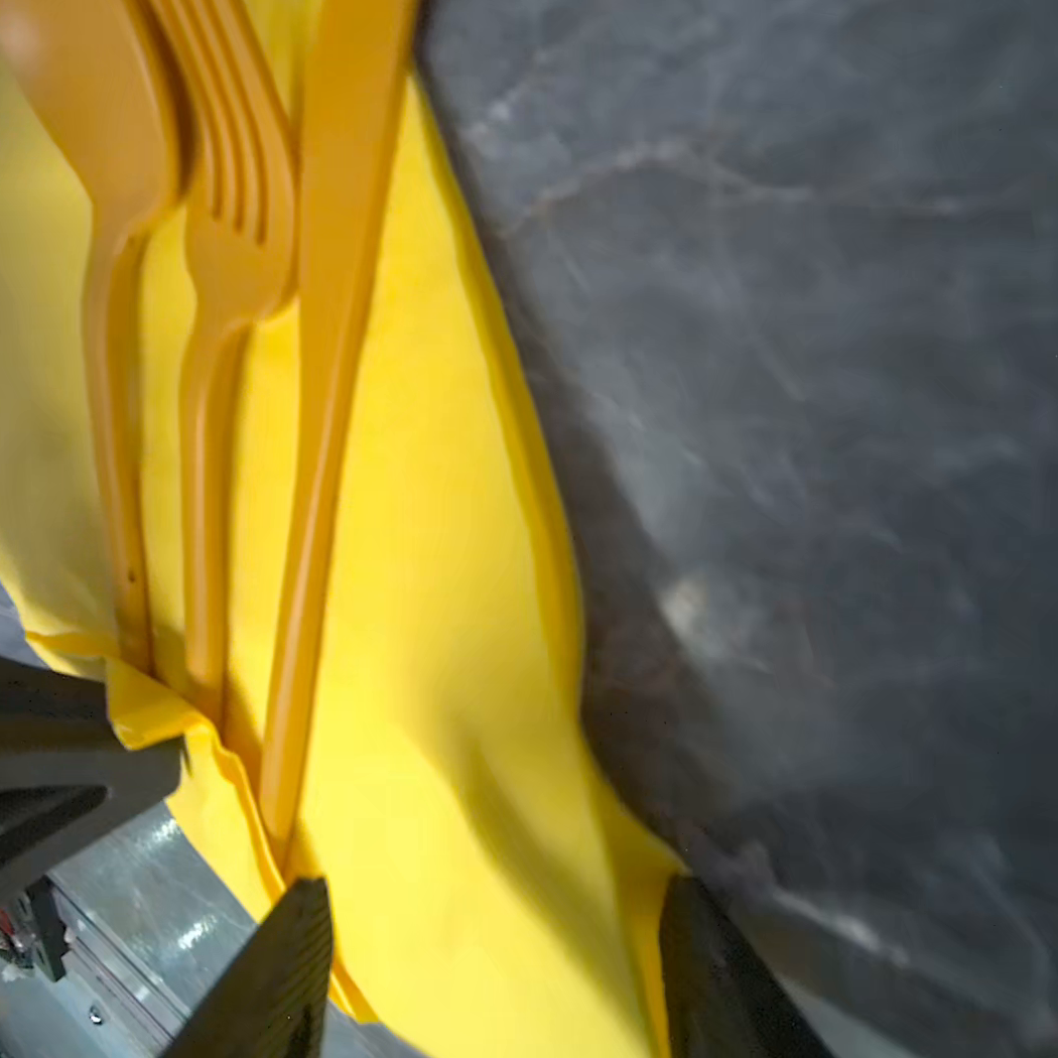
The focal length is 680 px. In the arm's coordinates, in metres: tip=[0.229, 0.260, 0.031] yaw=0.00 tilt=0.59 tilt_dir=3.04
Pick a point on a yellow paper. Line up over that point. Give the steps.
Yellow paper: pixel (435, 629)
Where the gripper would land: (532, 852)
Gap right in the picture ≈ -0.018 m
Gap up in the picture ≈ 0.030 m
Picture right, in the arm's axes = (cos(yaw), sin(yaw)) = (cos(0.00), sin(0.00)) = (1.000, 0.000)
Picture up, in the arm's axes = (-sin(yaw), cos(yaw)) = (0.000, 1.000)
Move = gap right × picture right + gap up × picture up = -0.018 × (1.000, 0.000) + 0.030 × (0.000, 1.000) = (-0.018, 0.030) m
Target = tip + move = (0.229, 0.260) + (-0.018, 0.030) = (0.211, 0.290) m
Distance to move = √((-0.018)² + 0.030²) = 0.035 m
Already lined up (within 0.02 m)? 0.035 ≥ 0.02, so no
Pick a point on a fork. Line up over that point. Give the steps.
Fork: pixel (237, 211)
Where the gripper would land: (532, 852)
Gap right in the picture ≈ -0.049 m
Gap up in the picture ≈ 0.084 m
Picture right, in the arm's axes = (cos(yaw), sin(yaw)) = (cos(0.00), sin(0.00)) = (1.000, 0.000)
Picture up, in the arm's axes = (-sin(yaw), cos(yaw)) = (0.000, 1.000)
Move = gap right × picture right + gap up × picture up = -0.049 × (1.000, 0.000) + 0.084 × (0.000, 1.000) = (-0.049, 0.084) m
Target = tip + move = (0.229, 0.260) + (-0.049, 0.084) = (0.180, 0.344) m
Distance to move = √((-0.049)² + 0.084²) = 0.097 m
Already lined up (within 0.02 m)? 0.097 ≥ 0.02, so no
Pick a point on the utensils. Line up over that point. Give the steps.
Utensils: pixel (333, 367)
Where the gripper would land: (532, 852)
Gap right in the picture ≈ -0.033 m
Gap up in the picture ≈ 0.066 m
Picture right, in the arm's axes = (cos(yaw), sin(yaw)) = (cos(0.00), sin(0.00)) = (1.000, 0.000)
Picture up, in the arm's axes = (-sin(yaw), cos(yaw)) = (0.000, 1.000)
Move = gap right × picture right + gap up × picture up = -0.033 × (1.000, 0.000) + 0.066 × (0.000, 1.000) = (-0.033, 0.066) m
Target = tip + move = (0.229, 0.260) + (-0.033, 0.066) = (0.196, 0.326) m
Distance to move = √((-0.033)² + 0.066²) = 0.074 m
Already lined up (within 0.02 m)? 0.074 ≥ 0.02, so no
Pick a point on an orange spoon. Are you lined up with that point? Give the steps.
Orange spoon: pixel (81, 75)
Where the gripper would land: (532, 852)
Gap right in the picture ≈ -0.074 m
Gap up in the picture ≈ 0.101 m
Picture right, in the arm's axes = (cos(yaw), sin(yaw)) = (cos(0.00), sin(0.00)) = (1.000, 0.000)
Picture up, in the arm's axes = (-sin(yaw), cos(yaw)) = (0.000, 1.000)
Move = gap right × picture right + gap up × picture up = -0.074 × (1.000, 0.000) + 0.101 × (0.000, 1.000) = (-0.074, 0.101) m
Target = tip + move = (0.229, 0.260) + (-0.074, 0.101) = (0.155, 0.361) m
Distance to move = √((-0.074)² + 0.101²) = 0.125 m
Lined up (within 0.02 m)? 0.125 ≥ 0.02, so no
